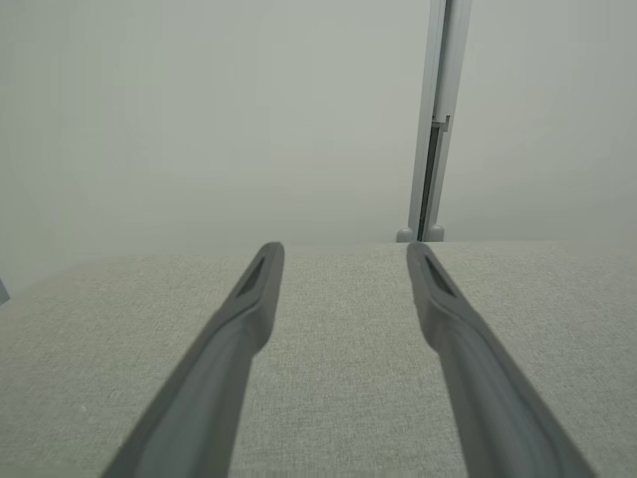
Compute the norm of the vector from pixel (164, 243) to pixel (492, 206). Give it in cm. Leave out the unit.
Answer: 79.7
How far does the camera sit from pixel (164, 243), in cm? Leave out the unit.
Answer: 79.1
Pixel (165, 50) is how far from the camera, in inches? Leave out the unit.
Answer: 24.1
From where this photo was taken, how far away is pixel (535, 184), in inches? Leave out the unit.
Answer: 29.2
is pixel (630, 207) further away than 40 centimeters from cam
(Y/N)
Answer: Y
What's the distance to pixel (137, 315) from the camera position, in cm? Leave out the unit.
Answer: 33.1
